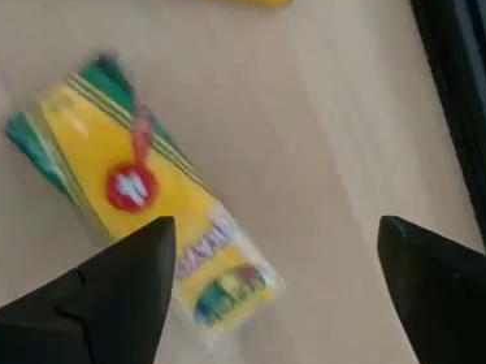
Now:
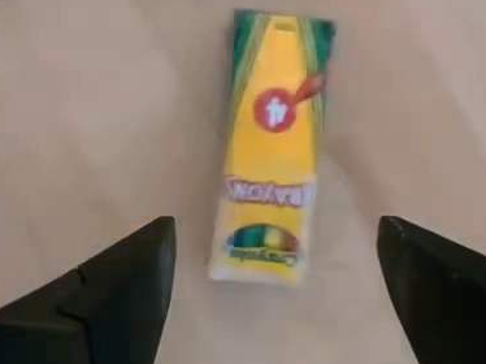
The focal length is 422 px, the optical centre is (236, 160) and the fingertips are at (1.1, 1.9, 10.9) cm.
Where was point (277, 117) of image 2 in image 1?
[138, 192]
